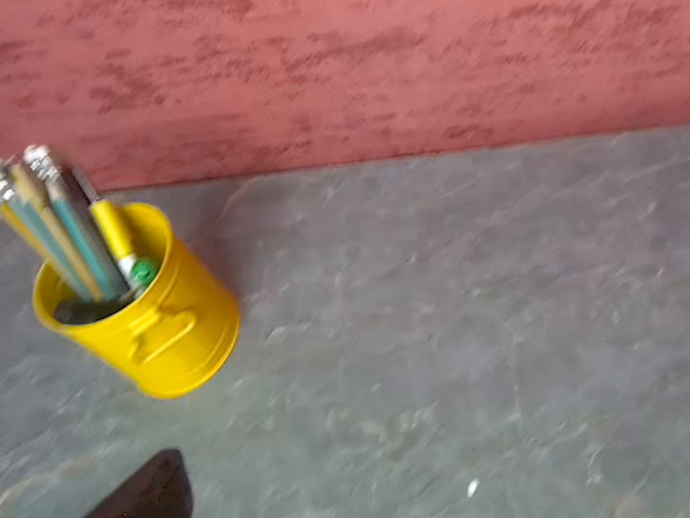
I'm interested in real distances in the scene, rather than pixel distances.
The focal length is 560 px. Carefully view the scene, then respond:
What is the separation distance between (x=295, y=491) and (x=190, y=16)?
0.347 metres

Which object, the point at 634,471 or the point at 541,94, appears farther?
the point at 541,94

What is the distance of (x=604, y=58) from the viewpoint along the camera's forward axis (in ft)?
1.443

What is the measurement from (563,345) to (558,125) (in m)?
0.210

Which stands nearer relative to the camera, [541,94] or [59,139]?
[541,94]

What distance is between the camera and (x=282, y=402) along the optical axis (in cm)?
46.5

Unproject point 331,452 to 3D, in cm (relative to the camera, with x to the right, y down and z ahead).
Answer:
(-0.4, 12.6, 43.4)

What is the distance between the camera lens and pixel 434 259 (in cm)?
48.5

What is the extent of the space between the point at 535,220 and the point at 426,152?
0.464ft

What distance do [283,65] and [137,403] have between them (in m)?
0.282

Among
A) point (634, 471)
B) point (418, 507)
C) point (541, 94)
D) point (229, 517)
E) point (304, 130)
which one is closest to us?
point (634, 471)

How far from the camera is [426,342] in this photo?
45.0cm

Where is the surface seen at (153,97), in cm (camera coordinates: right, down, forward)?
(-17.2, -14.4, 55.0)

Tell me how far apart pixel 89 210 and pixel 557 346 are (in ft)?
1.146

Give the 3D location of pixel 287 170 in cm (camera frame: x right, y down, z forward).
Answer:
(-5.6, -9.1, 61.2)

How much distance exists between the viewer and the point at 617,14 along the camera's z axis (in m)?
0.403

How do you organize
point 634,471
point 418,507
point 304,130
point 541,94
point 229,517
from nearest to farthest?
point 634,471 → point 418,507 → point 229,517 → point 541,94 → point 304,130

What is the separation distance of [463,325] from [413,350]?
43 millimetres

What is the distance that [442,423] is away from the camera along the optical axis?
0.416 metres

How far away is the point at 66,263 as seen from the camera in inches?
16.99

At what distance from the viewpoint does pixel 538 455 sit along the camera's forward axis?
0.384 meters

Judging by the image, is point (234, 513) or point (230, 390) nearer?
point (234, 513)

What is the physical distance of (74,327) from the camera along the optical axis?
0.415 metres
